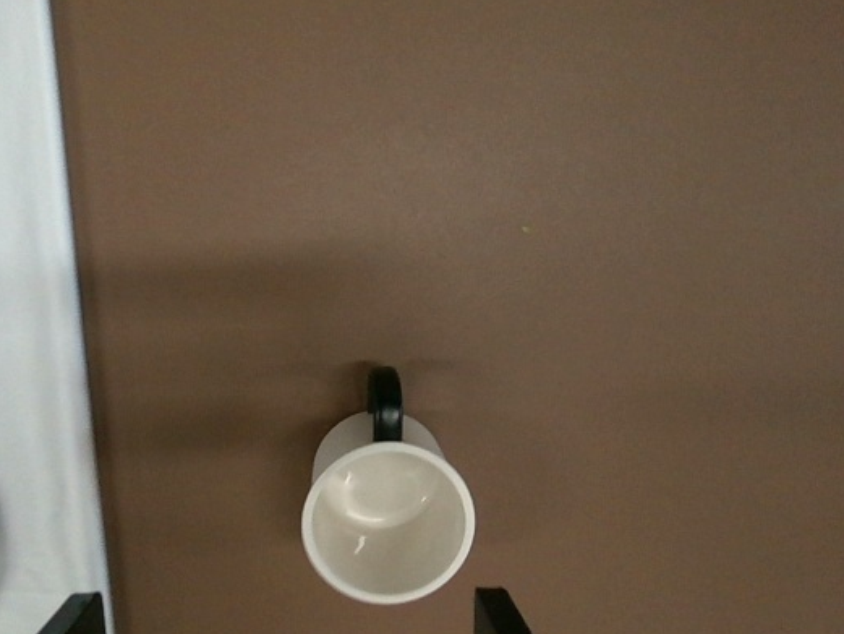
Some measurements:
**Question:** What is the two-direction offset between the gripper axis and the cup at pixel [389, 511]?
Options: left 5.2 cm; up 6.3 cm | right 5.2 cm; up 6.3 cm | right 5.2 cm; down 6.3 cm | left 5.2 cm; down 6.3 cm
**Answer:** right 5.2 cm; down 6.3 cm

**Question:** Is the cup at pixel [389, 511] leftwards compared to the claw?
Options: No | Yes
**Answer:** No

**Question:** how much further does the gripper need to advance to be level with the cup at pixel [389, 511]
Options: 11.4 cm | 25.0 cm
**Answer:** 25.0 cm

